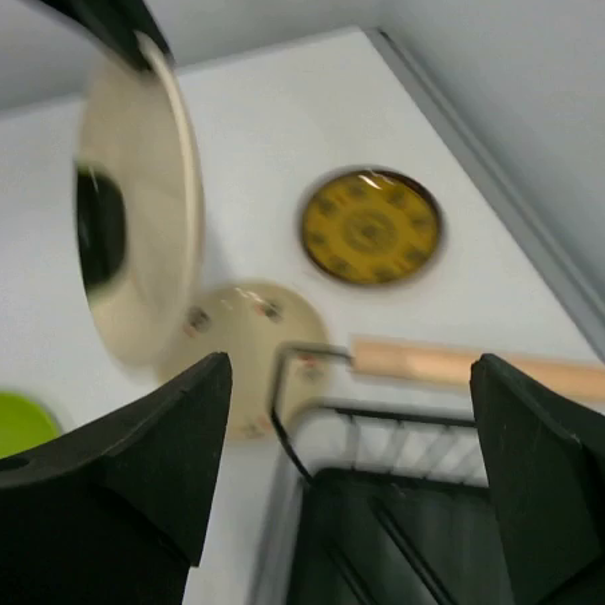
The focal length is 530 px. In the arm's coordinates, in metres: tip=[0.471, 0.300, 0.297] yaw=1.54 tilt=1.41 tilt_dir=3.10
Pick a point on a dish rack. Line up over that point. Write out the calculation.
Dish rack: pixel (379, 518)
Where the gripper would land: (333, 516)
Gap right in the image ≈ 0.035 m
Gap up in the image ≈ -0.001 m
Image right, in the arm's axes = (cos(yaw), sin(yaw)) = (cos(1.54), sin(1.54)) = (0.031, 1.000)
Image up, in the arm's axes = (-sin(yaw), cos(yaw)) = (-1.000, 0.031)
Move = gap right × image right + gap up × image up = 0.035 × (0.031, 1.000) + (-0.001) × (-1.000, 0.031) = (0.002, 0.035) m
Target = tip + move = (0.471, 0.300) + (0.002, 0.035) = (0.473, 0.335) m
Distance to move = √(0.002² + 0.035²) = 0.035 m
Lined up before moving (within 0.02 m)? 0.035 ≥ 0.02, so no
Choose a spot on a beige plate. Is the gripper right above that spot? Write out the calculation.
Beige plate: pixel (245, 317)
Where the gripper would land: (333, 516)
Gap right in the image ≈ -0.084 m
Gap up in the image ≈ 0.178 m
Image right, in the arm's axes = (cos(yaw), sin(yaw)) = (cos(1.54), sin(1.54)) = (0.031, 1.000)
Image up, in the arm's axes = (-sin(yaw), cos(yaw)) = (-1.000, 0.031)
Move = gap right × image right + gap up × image up = -0.084 × (0.031, 1.000) + 0.178 × (-1.000, 0.031) = (-0.181, -0.078) m
Target = tip + move = (0.471, 0.300) + (-0.181, -0.078) = (0.290, 0.222) m
Distance to move = √((-0.181)² + (-0.078)²) = 0.197 m
Lined up (within 0.02 m)? 0.197 ≥ 0.02, so no
